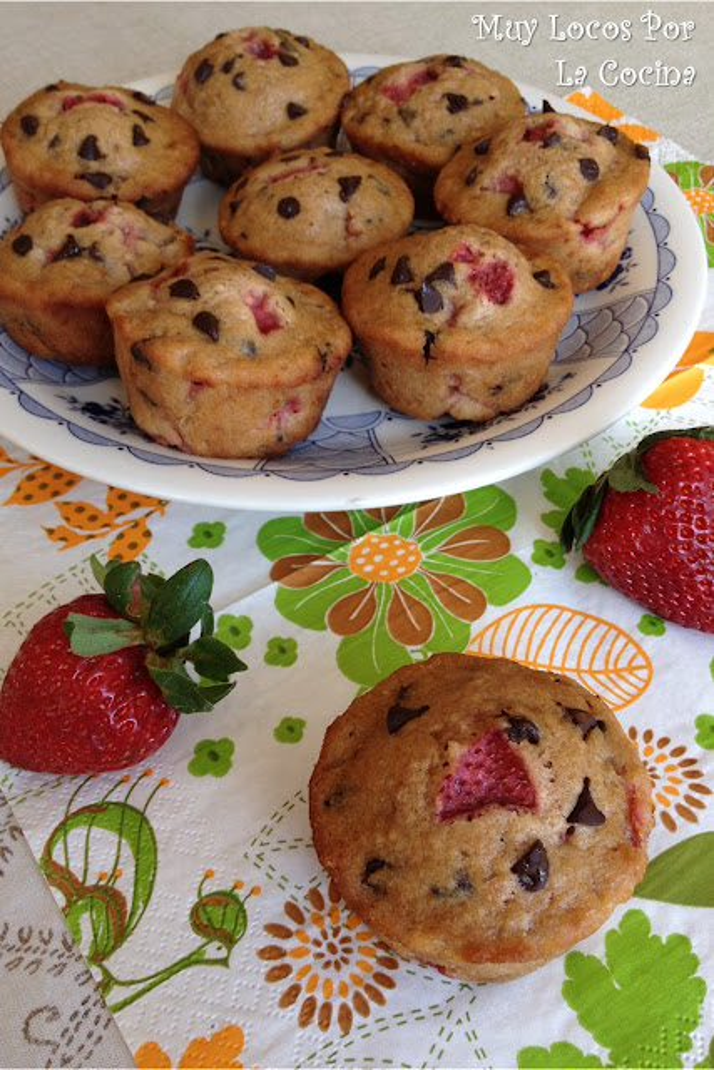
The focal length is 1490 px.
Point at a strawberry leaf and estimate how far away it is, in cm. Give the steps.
Location: (99, 634)
Edges: (64, 631), (142, 636)
Apparent size = √((142 − 64)² + (636 − 631)²) = 78 px
True size ≈ 1.7 cm
Distance from the camera = focal length × true size / apparent size = 1490 × 1.7 / 78 = 32.5 cm
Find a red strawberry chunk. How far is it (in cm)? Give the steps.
Location: (485, 779)
Edges: (438, 808), (522, 759)
Apparent size = √((522 − 438)² + (808 − 759)²) = 97 px
True size ≈ 1.9 cm
Distance from the camera = focal length × true size / apparent size = 1490 × 1.9 / 97 = 29.2 cm
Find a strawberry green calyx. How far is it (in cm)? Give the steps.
Location: (161, 631)
Edges: (91, 562), (233, 686)
Apparent size = √((233 − 91)² + (686 − 562)²) = 189 px
True size ≈ 4.0 cm
Distance from the camera = focal length × true size / apparent size = 1490 × 4.0 / 189 = 31.5 cm
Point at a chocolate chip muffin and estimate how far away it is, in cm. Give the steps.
Location: (480, 815)
Edges: (313, 771), (644, 858)
Apparent size = √((644 − 313)² + (858 − 771)²) = 342 px
True size ≈ 6.9 cm
Distance from the camera = focal length × true size / apparent size = 1490 × 6.9 / 342 = 30.1 cm
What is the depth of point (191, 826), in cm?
32.7
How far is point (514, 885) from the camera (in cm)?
29.2
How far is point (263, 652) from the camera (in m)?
0.36
